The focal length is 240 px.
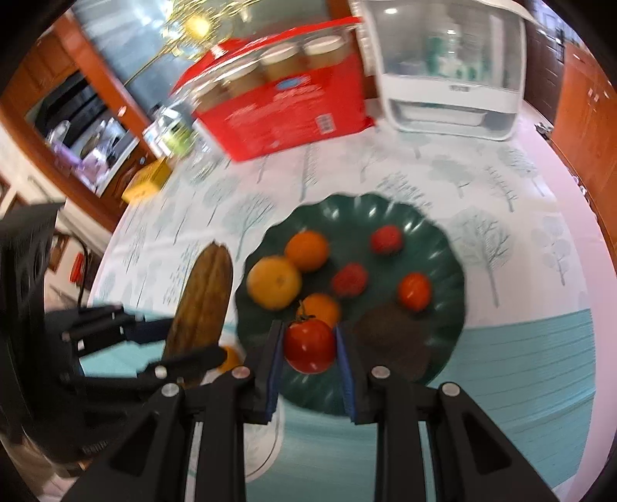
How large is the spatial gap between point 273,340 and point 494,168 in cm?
38.6

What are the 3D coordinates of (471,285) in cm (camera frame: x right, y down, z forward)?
(17.2, 2.2, 20.7)

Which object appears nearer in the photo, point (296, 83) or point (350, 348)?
point (350, 348)

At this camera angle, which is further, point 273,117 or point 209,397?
point 273,117

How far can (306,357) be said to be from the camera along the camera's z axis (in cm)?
10.6

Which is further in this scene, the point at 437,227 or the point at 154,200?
the point at 154,200

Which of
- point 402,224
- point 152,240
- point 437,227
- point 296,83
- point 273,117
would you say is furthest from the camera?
point 152,240

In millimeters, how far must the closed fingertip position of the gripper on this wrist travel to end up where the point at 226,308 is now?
60

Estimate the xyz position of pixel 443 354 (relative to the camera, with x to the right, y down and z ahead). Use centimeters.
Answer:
(11.4, 7.6, 16.7)

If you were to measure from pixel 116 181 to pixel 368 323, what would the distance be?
1.66m

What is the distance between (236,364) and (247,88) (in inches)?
15.33

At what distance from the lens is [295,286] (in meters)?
0.23

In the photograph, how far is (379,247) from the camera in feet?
0.77

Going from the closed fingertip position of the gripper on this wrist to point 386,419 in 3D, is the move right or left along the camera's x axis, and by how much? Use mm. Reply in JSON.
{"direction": "right", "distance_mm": 21}

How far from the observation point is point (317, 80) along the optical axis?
0.900ft

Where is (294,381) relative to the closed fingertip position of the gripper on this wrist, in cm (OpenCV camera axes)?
(-1.5, 7.4, 7.7)

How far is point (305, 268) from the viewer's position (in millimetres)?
247

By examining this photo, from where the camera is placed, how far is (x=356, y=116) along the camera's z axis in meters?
0.34

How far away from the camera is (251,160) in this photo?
0.43 meters

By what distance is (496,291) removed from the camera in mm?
194

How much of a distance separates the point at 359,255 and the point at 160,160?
628 mm

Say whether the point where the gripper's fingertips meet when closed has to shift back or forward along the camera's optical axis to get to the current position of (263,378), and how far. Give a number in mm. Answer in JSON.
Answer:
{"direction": "back", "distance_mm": 53}

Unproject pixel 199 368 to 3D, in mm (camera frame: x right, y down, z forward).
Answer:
(-67, 62, 122)

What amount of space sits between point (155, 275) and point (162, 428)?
1.325 ft

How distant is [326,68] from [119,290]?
58.1cm

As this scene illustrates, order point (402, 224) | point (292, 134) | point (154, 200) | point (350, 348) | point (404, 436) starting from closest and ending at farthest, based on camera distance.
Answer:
point (404, 436) → point (350, 348) → point (402, 224) → point (292, 134) → point (154, 200)

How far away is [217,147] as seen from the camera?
0.47 meters
